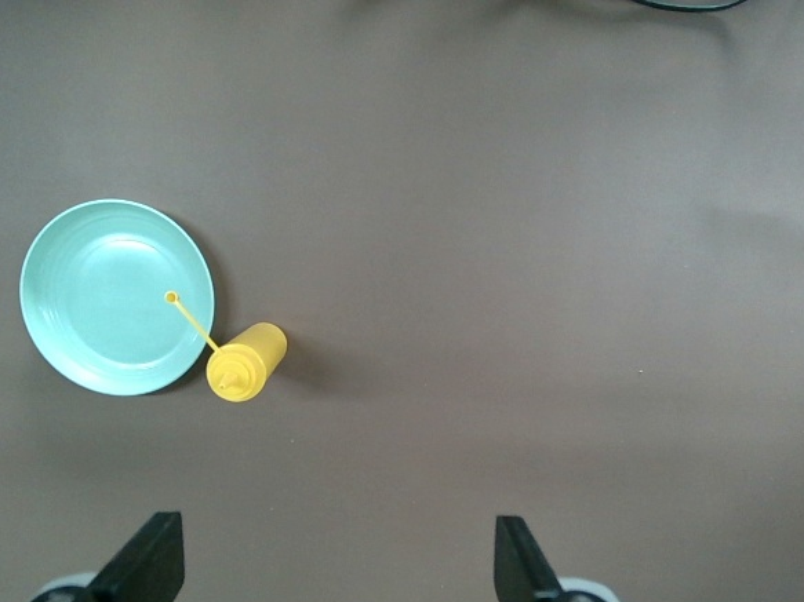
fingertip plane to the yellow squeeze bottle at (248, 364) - 25 centimetres
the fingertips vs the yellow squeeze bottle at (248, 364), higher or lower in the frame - lower
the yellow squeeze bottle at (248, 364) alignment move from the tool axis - 9 centimetres left, 1 centimetre up
